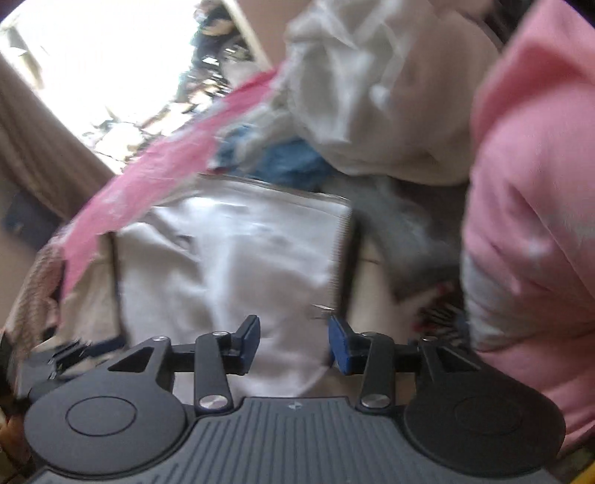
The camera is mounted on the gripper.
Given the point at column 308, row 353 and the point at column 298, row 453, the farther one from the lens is the point at column 308, row 353.
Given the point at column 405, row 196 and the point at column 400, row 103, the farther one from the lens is the point at column 405, row 196.
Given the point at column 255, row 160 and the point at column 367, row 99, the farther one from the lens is the point at column 255, row 160.
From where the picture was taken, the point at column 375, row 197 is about ten inches away.
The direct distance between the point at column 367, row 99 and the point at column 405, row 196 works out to four inches.
